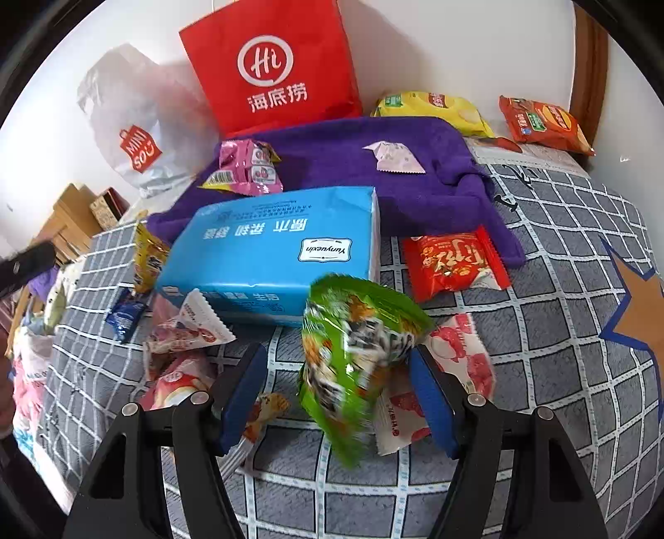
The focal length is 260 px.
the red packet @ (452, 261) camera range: 15.8 cm
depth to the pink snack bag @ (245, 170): 24.6 cm
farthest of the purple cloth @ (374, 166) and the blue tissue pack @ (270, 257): the purple cloth
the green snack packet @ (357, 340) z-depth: 9.1 cm
